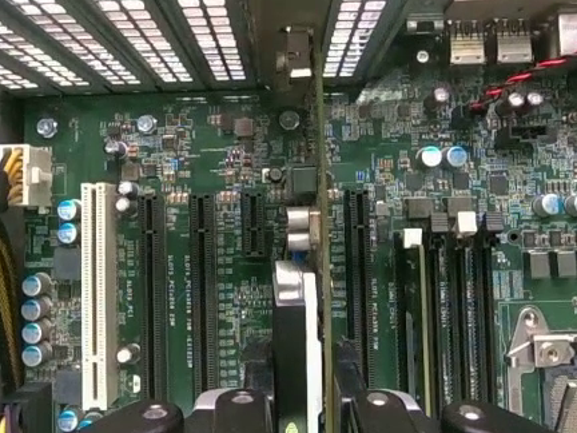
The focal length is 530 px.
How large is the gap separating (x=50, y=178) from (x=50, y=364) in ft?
0.247

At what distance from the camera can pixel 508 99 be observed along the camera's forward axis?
20.5cm

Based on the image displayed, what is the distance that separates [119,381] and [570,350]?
0.587ft

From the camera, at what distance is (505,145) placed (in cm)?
20.9

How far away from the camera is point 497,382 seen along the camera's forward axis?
0.213 metres

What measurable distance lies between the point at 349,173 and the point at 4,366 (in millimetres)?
158

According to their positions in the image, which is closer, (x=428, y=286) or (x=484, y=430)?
(x=484, y=430)

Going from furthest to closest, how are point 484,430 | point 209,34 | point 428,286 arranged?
point 428,286
point 209,34
point 484,430

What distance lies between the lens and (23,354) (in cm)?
20.5

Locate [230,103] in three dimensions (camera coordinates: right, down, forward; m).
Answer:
(-0.024, -0.047, 0.215)

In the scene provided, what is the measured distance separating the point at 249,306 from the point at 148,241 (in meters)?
0.048

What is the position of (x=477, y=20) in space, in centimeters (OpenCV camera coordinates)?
(7.1, -7.4, 19.6)

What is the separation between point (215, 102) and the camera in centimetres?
21.5

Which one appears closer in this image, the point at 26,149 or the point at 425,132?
the point at 26,149

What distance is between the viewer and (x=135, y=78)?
0.635ft

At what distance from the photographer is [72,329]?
21.3 centimetres

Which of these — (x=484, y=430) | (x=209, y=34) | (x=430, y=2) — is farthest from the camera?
(x=430, y=2)

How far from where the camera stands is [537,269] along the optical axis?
20.8 cm

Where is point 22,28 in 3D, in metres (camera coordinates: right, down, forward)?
(-0.074, -0.052, 0.141)

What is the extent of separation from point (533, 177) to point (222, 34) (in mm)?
140

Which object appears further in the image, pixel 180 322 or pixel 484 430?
pixel 180 322

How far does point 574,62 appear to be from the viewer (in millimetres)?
197

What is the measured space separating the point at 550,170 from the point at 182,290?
0.516 feet
